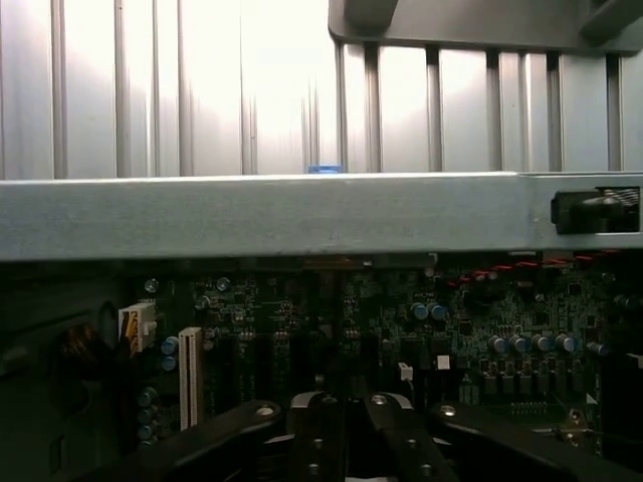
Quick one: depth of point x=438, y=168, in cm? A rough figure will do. The depth of point x=438, y=168 is 25 centimetres.
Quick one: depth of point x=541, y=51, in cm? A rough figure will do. The depth of point x=541, y=51 is 26 centimetres.
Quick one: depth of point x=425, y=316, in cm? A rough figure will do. The depth of point x=425, y=316 is 23 centimetres.
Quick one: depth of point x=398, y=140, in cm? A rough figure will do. The depth of point x=398, y=140 is 25 centimetres.
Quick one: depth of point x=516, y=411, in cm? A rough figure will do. The depth of point x=516, y=411 is 23 centimetres.
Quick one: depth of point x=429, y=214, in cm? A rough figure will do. The depth of point x=429, y=214 is 8 centimetres.
